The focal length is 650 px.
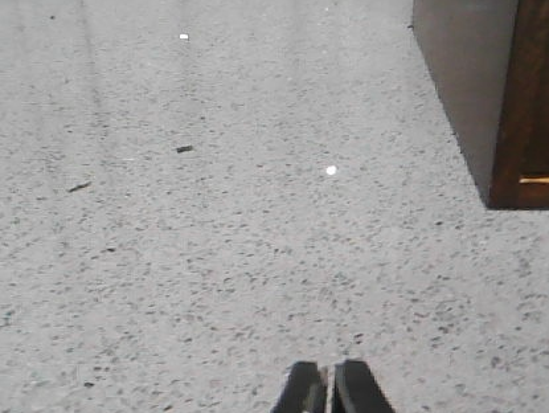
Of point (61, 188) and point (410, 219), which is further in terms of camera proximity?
point (61, 188)

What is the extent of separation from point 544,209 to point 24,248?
0.21 m

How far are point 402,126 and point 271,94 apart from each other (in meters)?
0.09

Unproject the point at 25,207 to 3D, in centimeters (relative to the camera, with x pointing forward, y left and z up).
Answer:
(28.8, 10.5, 0.0)

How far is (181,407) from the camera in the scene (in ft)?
0.62

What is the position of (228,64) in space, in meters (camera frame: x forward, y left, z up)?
(0.432, 0.030, 0.092)

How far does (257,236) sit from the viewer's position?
25.8 centimetres

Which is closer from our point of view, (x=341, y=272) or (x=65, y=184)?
(x=341, y=272)

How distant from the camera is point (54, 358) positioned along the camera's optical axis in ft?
0.69

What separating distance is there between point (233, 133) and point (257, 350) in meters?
0.16

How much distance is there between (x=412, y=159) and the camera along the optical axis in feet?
1.00

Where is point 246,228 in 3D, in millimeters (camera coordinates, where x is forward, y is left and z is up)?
(264, 11, -9)

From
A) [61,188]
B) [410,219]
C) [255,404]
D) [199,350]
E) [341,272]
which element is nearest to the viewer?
[255,404]

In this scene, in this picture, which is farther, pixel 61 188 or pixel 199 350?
pixel 61 188

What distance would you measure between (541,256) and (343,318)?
81 millimetres

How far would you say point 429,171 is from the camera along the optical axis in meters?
0.29

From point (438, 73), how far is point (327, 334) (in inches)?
8.46

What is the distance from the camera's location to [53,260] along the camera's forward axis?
0.25 metres

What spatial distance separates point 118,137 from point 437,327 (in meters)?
0.20

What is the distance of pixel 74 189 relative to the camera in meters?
0.30

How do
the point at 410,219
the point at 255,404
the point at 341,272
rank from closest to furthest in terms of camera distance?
the point at 255,404 → the point at 341,272 → the point at 410,219

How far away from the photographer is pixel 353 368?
10.5 cm

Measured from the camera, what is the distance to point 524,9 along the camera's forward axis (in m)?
0.22
